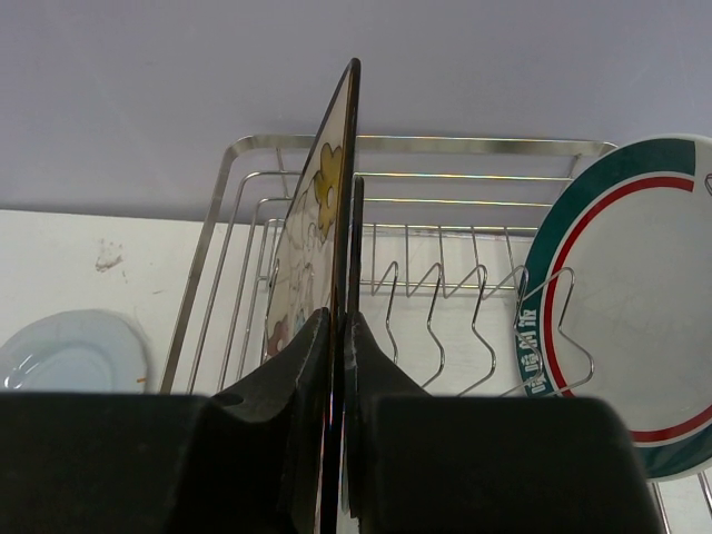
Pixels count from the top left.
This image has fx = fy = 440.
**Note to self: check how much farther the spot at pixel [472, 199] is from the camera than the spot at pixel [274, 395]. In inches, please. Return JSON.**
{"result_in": 12.3}

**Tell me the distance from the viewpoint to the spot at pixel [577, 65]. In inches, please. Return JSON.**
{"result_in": 10.6}

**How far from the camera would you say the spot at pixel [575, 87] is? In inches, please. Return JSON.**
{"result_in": 11.1}

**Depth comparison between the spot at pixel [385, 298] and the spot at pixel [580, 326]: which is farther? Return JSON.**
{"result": "spot at pixel [385, 298]"}

